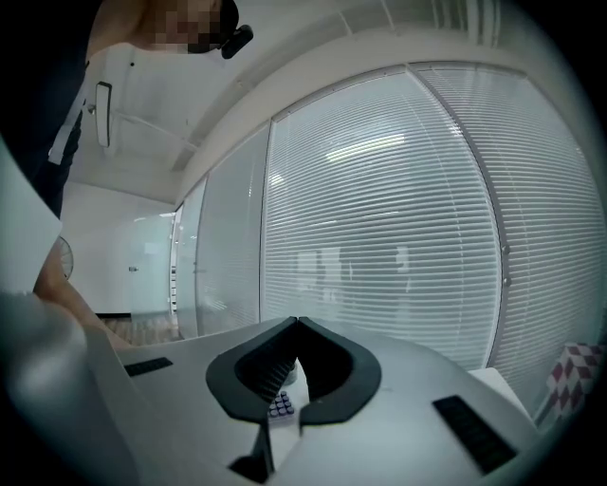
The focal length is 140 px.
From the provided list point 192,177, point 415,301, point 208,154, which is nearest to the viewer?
point 415,301

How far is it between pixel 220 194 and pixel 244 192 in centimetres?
40.2

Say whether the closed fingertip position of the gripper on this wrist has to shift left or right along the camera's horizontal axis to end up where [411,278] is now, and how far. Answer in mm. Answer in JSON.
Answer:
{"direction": "right", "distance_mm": 370}

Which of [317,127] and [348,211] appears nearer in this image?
[348,211]

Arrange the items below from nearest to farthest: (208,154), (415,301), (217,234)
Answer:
(415,301) → (217,234) → (208,154)

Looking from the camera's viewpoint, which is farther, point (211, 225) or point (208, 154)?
point (208, 154)

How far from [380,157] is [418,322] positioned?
0.646 metres

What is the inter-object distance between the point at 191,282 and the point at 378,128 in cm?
207.5

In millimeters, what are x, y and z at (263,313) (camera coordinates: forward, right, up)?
(720, -222, -383)

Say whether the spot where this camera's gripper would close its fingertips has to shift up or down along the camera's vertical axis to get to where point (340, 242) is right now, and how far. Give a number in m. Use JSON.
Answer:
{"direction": "up", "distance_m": 0.057}

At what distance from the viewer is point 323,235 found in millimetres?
601

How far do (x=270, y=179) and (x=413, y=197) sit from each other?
750 millimetres

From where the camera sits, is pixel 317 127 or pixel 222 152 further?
pixel 222 152

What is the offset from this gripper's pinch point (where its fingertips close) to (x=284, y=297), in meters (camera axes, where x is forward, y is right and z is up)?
(0.558, -0.089, -0.209)

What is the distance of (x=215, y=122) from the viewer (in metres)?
1.693

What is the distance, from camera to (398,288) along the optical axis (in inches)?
16.87

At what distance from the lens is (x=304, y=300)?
607 millimetres

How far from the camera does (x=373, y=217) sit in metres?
0.504

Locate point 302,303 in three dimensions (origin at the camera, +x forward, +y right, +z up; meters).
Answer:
(0.612, -0.008, -0.268)

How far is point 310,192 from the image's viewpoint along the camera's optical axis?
663 millimetres

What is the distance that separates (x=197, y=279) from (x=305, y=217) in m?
1.332

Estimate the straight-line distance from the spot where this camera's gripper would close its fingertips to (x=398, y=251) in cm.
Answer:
47.8

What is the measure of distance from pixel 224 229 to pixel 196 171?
161.5 cm

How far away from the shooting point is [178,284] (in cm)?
166.3

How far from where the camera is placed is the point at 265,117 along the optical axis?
3.188 ft

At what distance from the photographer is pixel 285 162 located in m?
0.780

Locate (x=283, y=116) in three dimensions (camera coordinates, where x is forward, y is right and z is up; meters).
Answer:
(0.876, -0.159, 0.971)
